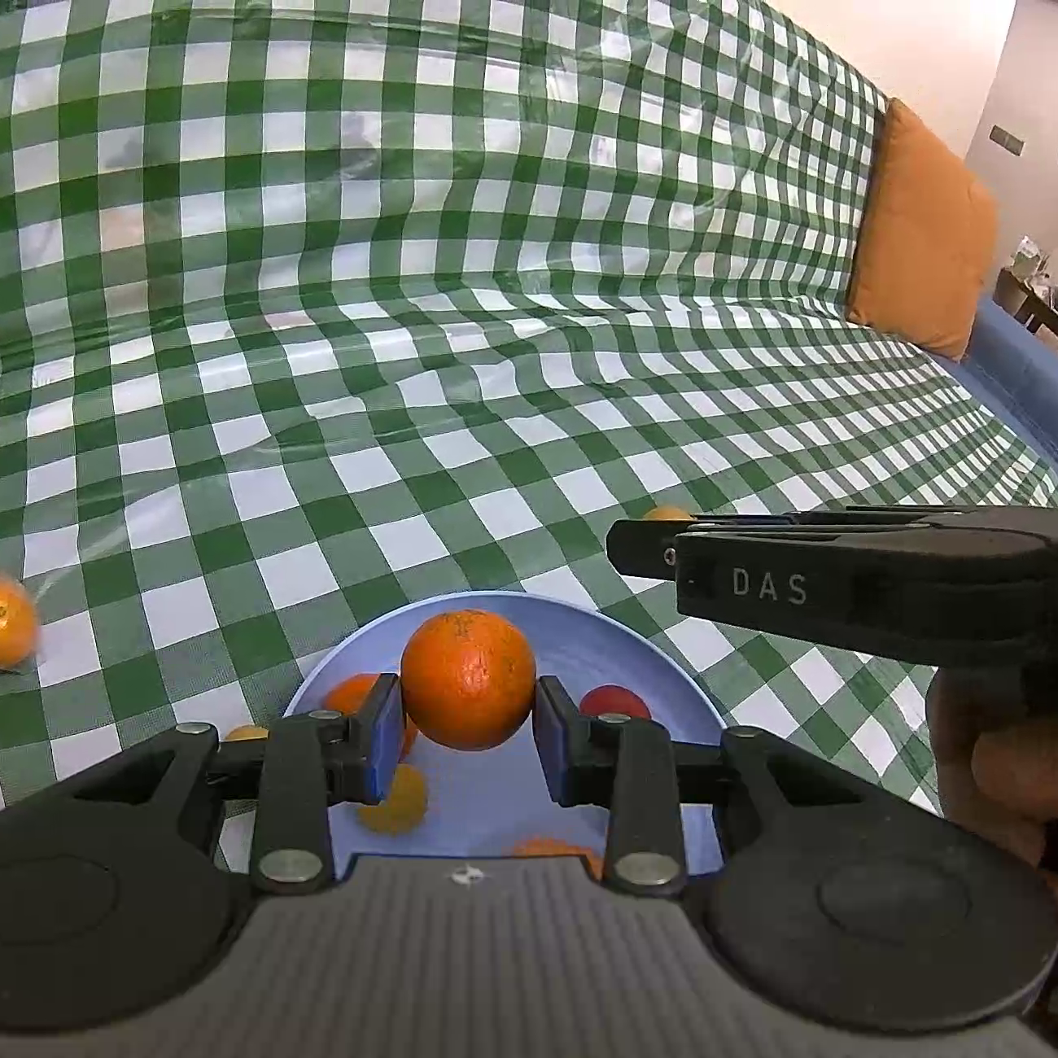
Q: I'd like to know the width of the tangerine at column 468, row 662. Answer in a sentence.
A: I'd put it at 0.032 m.
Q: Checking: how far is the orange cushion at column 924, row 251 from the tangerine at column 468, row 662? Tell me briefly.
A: Looks like 1.134 m.
